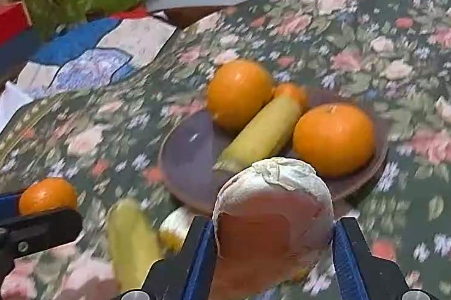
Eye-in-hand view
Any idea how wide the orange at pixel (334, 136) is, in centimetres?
Best guess: 6.1 centimetres.
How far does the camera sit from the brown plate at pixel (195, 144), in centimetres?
The camera is 34.1 centimetres from the brown plate at pixel (195, 144).
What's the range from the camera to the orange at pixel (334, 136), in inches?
The depth is 10.6 inches.
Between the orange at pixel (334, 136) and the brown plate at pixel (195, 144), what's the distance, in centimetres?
Roughly 13.5 centimetres in a straight line.
